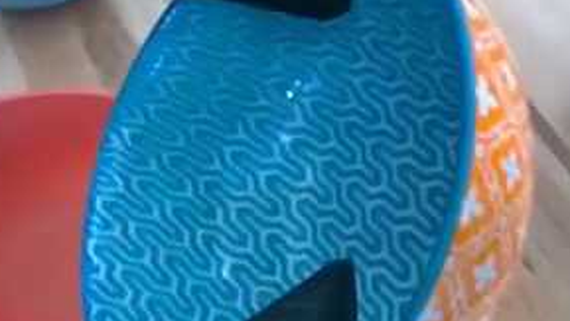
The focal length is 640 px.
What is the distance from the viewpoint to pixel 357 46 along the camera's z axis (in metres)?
0.160

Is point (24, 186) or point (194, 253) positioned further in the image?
point (24, 186)

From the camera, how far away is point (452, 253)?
10.6cm

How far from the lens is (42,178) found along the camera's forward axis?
393 mm

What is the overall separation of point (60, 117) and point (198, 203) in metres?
0.221

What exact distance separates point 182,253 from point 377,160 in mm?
62

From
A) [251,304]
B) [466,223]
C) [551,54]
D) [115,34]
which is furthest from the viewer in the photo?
[115,34]

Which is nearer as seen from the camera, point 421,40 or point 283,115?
point 421,40

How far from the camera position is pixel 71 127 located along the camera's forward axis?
0.385 meters

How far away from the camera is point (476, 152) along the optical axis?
0.353 ft

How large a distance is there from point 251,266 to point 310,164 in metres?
0.032

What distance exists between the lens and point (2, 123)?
14.62 inches

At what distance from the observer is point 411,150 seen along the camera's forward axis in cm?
14.7

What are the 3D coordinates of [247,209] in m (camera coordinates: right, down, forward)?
(-0.009, 0.014, 0.179)

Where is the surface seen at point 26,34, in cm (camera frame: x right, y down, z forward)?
(-17.7, -8.9, 50.0)

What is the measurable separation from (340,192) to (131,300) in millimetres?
64

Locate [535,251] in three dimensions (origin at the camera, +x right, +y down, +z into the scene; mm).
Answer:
(190, 69, 456)

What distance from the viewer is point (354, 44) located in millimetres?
161

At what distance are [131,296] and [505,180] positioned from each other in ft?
0.361

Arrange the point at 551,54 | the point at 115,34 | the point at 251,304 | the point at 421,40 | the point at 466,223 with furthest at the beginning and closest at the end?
the point at 115,34 → the point at 551,54 → the point at 251,304 → the point at 421,40 → the point at 466,223

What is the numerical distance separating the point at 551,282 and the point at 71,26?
403mm

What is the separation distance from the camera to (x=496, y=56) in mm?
119

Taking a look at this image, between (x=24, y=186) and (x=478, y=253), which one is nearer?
(x=478, y=253)
